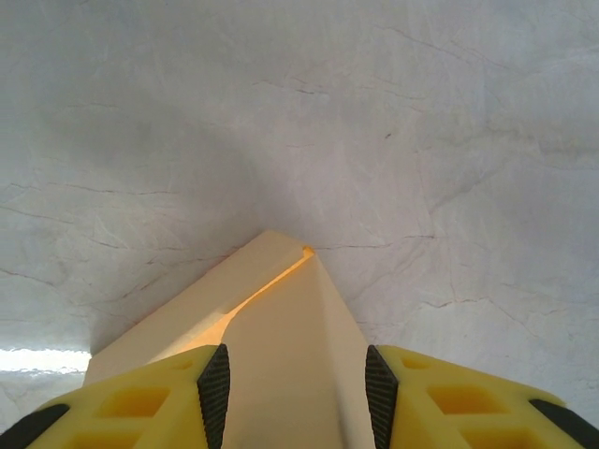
**Question:** What's the z-distance of the spot at pixel 182,145 from the camera?
(1) 16 cm
(2) 10 cm
(3) 27 cm
**Answer:** (1)

**Question:** Checking: how far is the box at 290,327 from my camera right now?
(1) 26 cm
(2) 12 cm
**Answer:** (2)

**Question:** Which is closer: the spot at pixel 375,385, the spot at pixel 181,176?
(1) the spot at pixel 181,176
(2) the spot at pixel 375,385
**Answer:** (2)

**Question:** camera to the spot at pixel 295,117 longer than camera to the spot at pixel 191,43?
(1) Yes
(2) No
**Answer:** (1)

**Question:** Which is at a greater distance from the camera, the spot at pixel 526,301 or the spot at pixel 152,114?
(1) the spot at pixel 526,301
(2) the spot at pixel 152,114
**Answer:** (1)

**Question:** I need the actual distance from the box at 290,327 to the spot at pixel 295,117, not the on-screen one.
(1) 11 cm
(2) 23 cm
(3) 2 cm
(4) 5 cm
**Answer:** (1)

